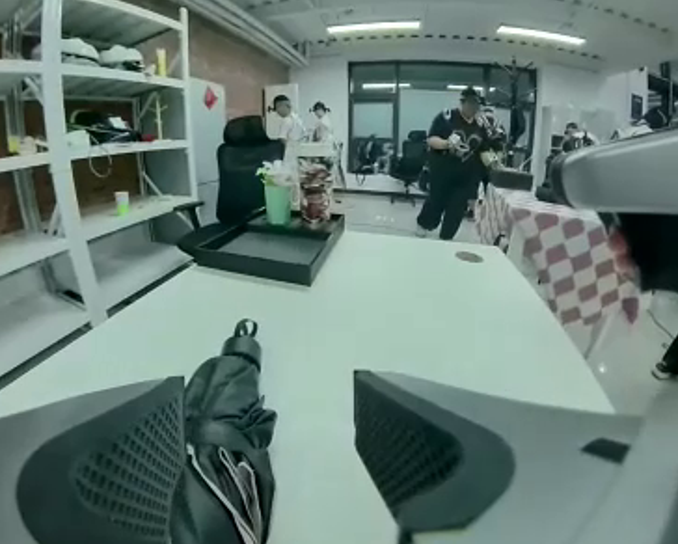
Prompt: Is point (185, 179) more than 3 m from where the picture was taken? Reply YES or NO.
Response: NO.

Prompt: how far away is point (347, 157) from the camera in this shot
Response: 5.06 m.

Prompt: Find which of point (364, 105) and point (280, 230) lies farther from the camera.
Response: Point (364, 105).

Prompt: Which is further off, point (17, 272) or point (371, 168)?
Response: Point (371, 168).

Prompt: Where along the depth axis is point (347, 21), counting from the camera?
Response: 3.33 m.

Prompt: Measure the straight-line distance from point (364, 105) to point (17, 272).
Response: 5.38 m.

Prompt: Please compute the straight-line distance between point (347, 157) and point (280, 230).
Response: 4.88 m.

